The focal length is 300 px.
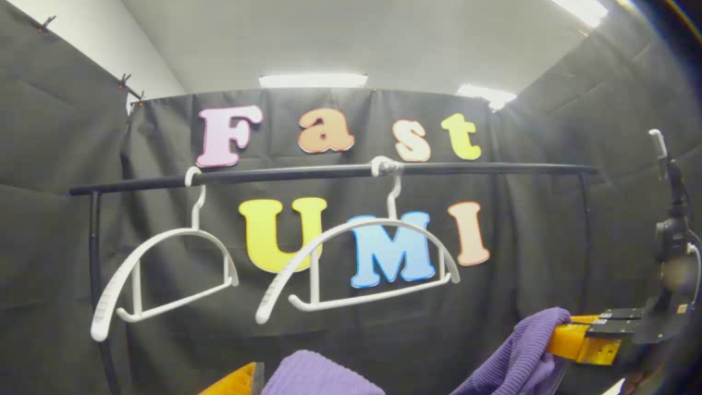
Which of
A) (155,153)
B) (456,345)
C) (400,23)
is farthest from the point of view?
(400,23)

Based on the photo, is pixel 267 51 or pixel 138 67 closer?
pixel 138 67

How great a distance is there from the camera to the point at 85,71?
2.491 feet

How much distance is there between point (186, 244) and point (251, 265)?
0.269 m

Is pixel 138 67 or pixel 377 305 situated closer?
pixel 377 305

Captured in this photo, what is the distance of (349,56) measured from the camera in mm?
2760

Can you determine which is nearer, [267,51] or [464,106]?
[464,106]

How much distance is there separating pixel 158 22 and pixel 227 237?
249.2cm

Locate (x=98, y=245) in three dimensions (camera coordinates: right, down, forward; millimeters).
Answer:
(-401, 88, 343)

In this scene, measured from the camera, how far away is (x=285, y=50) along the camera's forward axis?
2.605m

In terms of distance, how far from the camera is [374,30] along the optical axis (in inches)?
94.19

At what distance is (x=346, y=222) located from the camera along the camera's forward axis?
107.2cm

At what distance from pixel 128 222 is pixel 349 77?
2.785 m

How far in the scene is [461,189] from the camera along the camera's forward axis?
1174mm

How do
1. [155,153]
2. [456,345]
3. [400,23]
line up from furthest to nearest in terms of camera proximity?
[400,23], [155,153], [456,345]

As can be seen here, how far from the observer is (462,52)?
102.71 inches

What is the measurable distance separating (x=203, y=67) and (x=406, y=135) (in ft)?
8.516

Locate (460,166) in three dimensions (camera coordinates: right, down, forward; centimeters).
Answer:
(17.2, -5.3, 43.7)

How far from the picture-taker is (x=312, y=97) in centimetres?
131.2

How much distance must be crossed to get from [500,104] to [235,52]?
2.491 meters

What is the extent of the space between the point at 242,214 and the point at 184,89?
110.48 inches

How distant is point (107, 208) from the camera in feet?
2.792

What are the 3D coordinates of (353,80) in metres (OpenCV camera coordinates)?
(0.103, -1.440, 3.044)
